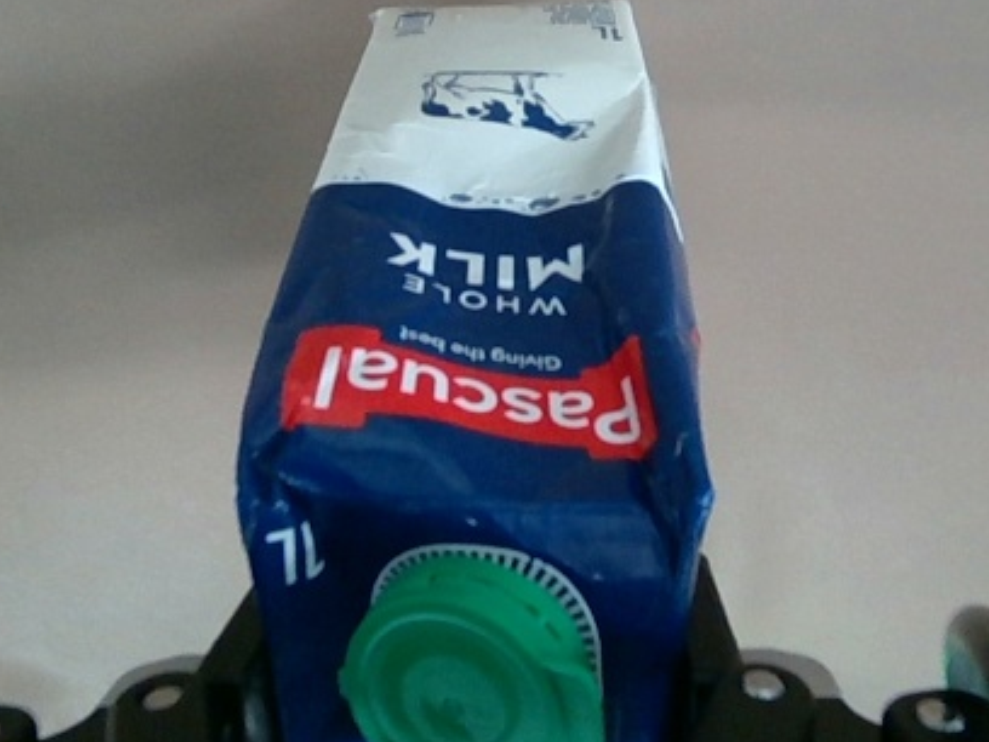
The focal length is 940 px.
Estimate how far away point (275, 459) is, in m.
0.122
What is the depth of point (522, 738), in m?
0.125
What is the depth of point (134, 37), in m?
0.392
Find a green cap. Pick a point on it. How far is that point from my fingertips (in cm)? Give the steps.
Where the fingertips would meet: pixel (487, 592), depth ≈ 16.4 cm
Green cap: pixel (471, 685), depth ≈ 12.1 cm
Ahead = object depth - fingertip depth = 12.1 - 16.4 = -4.3 cm
Right of the fingertips ≈ 0.1 cm
Down from the fingertips ≈ -0.4 cm
Distance = √(ahead² + right² + down²) = √((-4.3)² + 0.1² + (-0.4)²) = 4.3 cm
